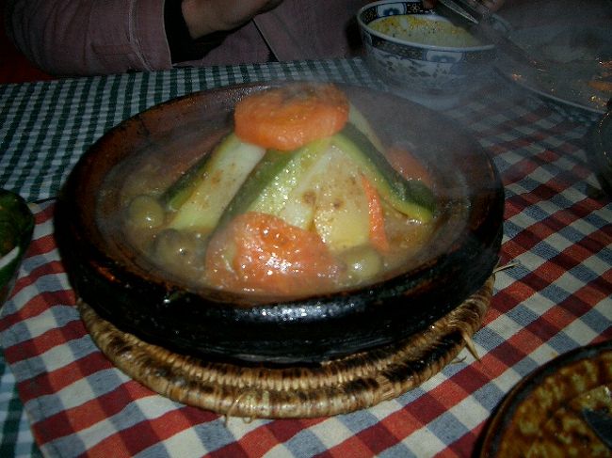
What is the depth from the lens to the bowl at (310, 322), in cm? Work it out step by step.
Edges: (60, 219), (503, 219)
Physical size parallel to the image plane ≈ 29.5 cm
Size in the image = 503 - 60 = 443 px
Focal length ≈ 620 px
Depth = focal length · physical size / size in the image = 620 · 29.5 / 443 = 41.3 cm
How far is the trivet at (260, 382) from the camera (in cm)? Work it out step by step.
Edges: (79, 314), (493, 293)
Physical size parallel to the image plane ≈ 28.7 cm
Size in the image = √((493 - 79)² + (314 - 293)²) = 415 px
Depth = focal length · physical size / size in the image = 620 · 28.7 / 415 = 42.9 cm
